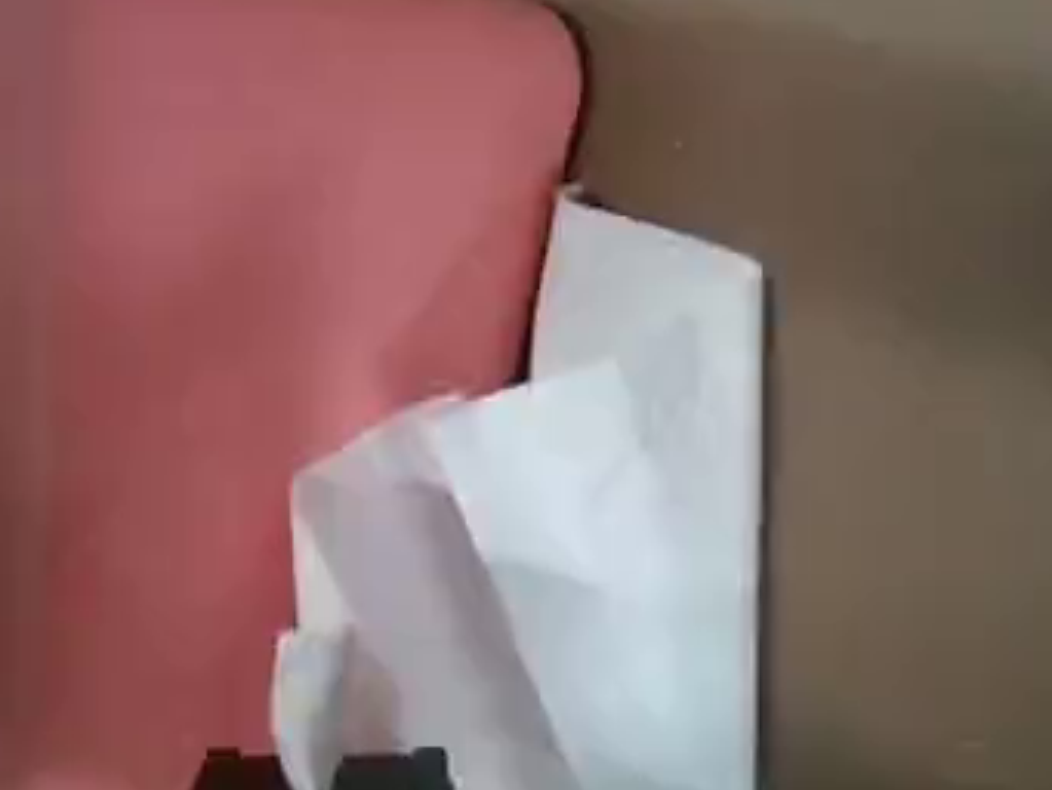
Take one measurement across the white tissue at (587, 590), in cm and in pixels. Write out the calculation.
True size ~ 6.4 cm
Endpoints: (296, 585), (755, 594)
Size in pixels = sqrt((755 - 296)**2 + (594 - 585)**2) = 459 px
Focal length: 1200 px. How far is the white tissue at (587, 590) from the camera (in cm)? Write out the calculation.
Depth = focal length * true size / size in pixels = 1200 * 6.4 / 459 = 16.7 cm
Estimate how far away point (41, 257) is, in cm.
12.3
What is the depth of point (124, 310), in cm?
13.3
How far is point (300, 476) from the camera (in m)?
0.163
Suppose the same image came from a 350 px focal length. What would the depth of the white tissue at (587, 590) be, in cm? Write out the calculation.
Depth = focal length * true size / size in pixels = 350 * 6.4 / 459 = 4.9 cm
